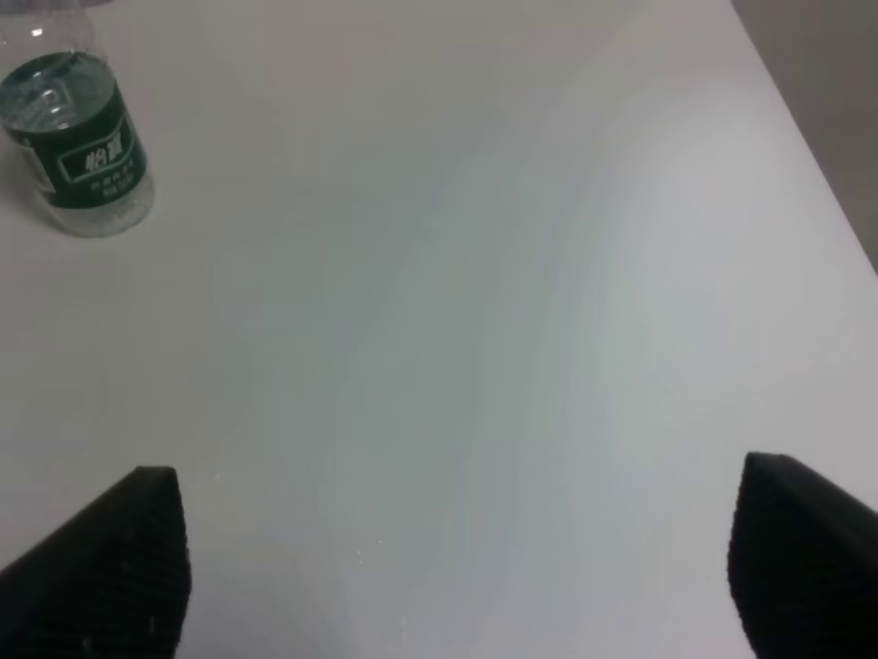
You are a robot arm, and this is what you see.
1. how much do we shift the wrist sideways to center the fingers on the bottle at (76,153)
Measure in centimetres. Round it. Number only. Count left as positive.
+16
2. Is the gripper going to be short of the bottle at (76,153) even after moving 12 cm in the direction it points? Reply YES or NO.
YES
